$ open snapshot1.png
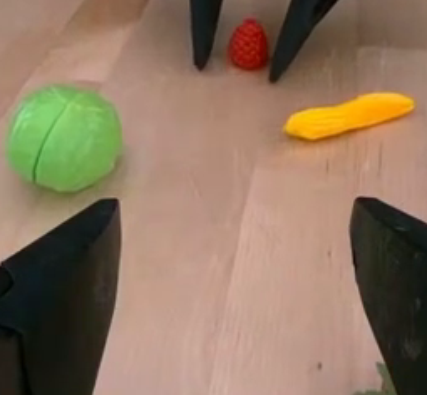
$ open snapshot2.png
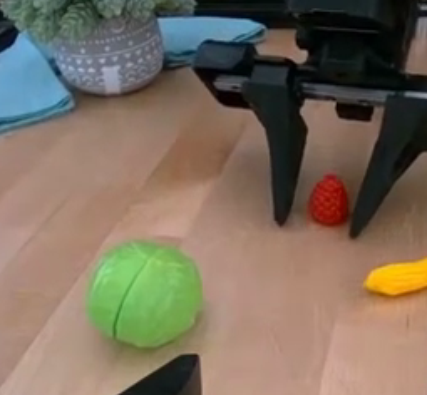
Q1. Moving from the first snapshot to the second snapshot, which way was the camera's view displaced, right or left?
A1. left

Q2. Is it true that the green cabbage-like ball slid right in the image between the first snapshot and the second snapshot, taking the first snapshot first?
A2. yes

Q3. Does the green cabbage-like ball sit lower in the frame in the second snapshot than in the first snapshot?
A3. yes

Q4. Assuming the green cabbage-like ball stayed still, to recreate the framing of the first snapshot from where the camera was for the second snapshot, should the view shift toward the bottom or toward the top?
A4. toward the bottom

